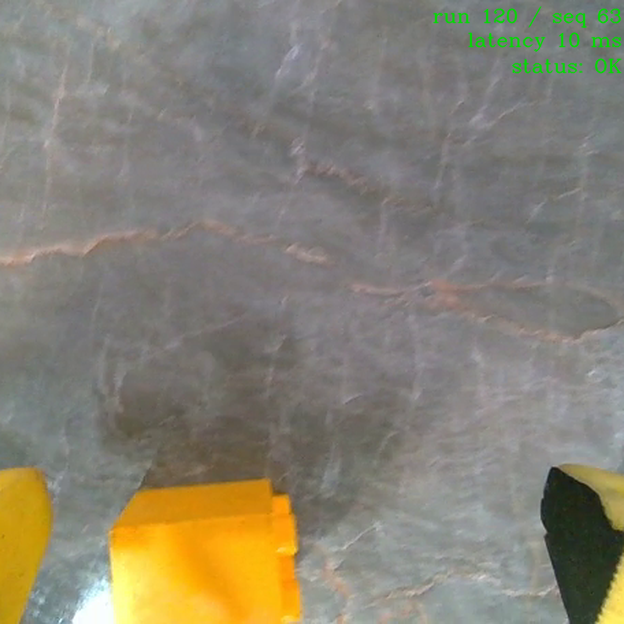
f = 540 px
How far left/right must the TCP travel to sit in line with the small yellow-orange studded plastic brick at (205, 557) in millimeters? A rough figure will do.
Left by 19 mm

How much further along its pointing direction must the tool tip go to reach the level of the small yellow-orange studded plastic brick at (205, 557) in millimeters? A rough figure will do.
15 mm

